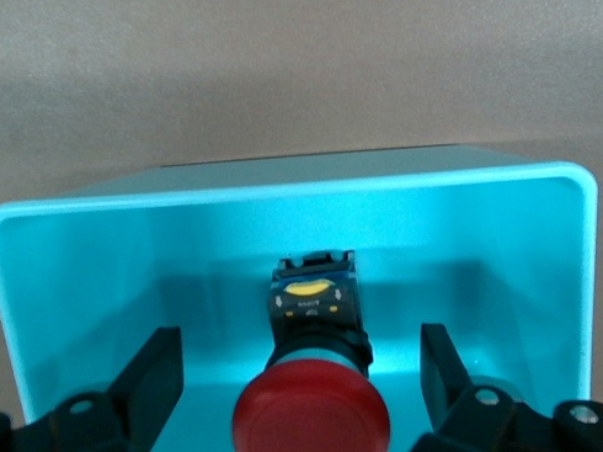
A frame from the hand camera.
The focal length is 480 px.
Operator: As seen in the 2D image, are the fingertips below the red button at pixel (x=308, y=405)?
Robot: Nope.
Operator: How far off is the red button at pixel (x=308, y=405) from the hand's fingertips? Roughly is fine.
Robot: Approx. 6 cm.
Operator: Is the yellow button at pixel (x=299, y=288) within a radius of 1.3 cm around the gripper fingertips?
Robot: Nope.
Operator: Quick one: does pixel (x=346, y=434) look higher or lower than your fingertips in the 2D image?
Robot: Lower.
